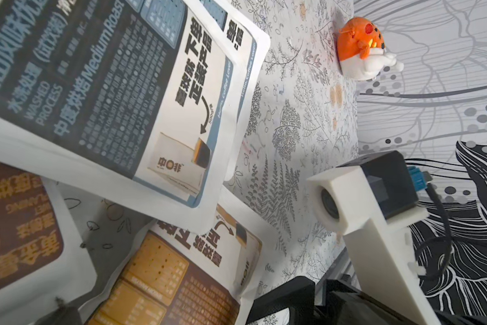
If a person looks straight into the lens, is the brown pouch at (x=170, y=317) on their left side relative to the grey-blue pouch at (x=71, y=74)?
Yes.
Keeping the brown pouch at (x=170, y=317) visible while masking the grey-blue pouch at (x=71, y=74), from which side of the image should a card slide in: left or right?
Left.
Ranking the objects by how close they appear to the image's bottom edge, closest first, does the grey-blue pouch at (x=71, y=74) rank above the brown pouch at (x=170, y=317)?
No.
